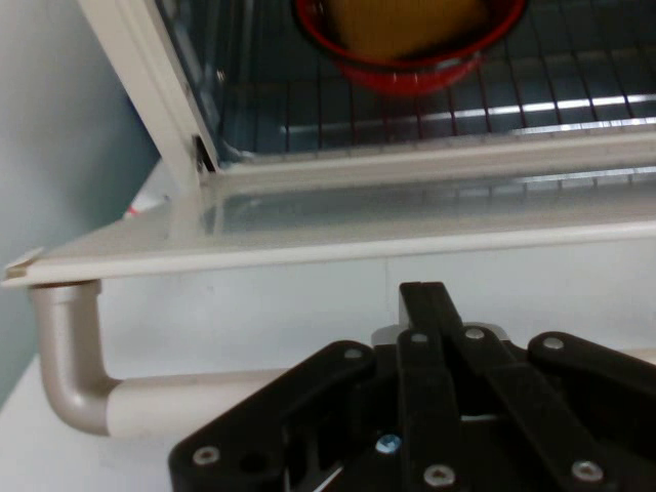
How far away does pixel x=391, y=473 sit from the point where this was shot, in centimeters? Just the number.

10.7

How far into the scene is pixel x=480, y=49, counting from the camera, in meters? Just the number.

0.353

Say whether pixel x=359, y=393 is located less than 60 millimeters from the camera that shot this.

no

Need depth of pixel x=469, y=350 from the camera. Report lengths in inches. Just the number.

5.6

